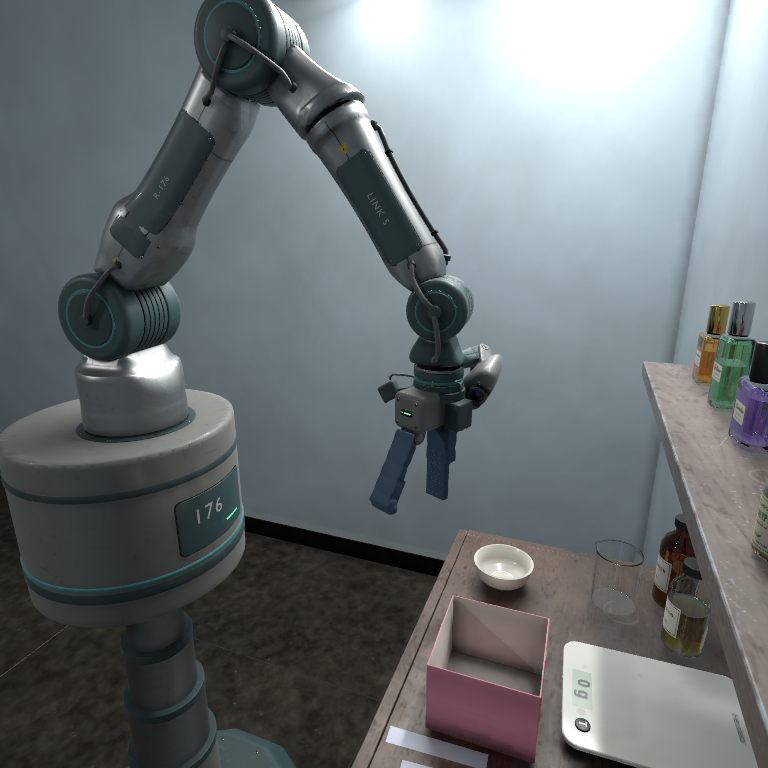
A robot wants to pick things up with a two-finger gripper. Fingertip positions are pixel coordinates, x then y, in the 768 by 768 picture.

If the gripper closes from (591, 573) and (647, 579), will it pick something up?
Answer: Yes

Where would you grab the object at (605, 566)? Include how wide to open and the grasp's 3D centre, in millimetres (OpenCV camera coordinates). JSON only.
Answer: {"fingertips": [[587, 570], [648, 584]], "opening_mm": 87, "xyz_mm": [365, 303, 823]}

